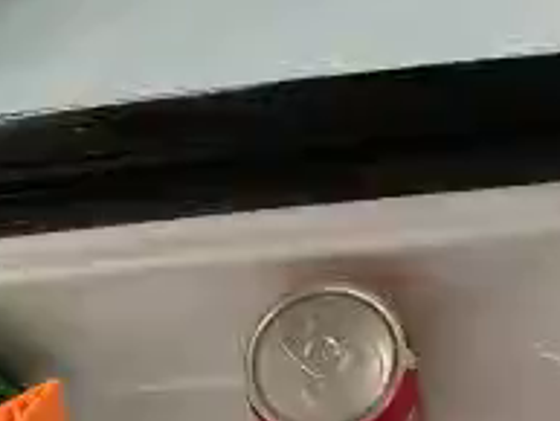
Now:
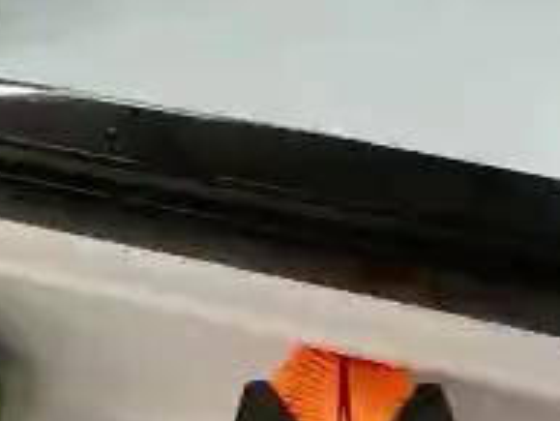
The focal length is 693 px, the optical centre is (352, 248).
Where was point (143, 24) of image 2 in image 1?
[107, 30]
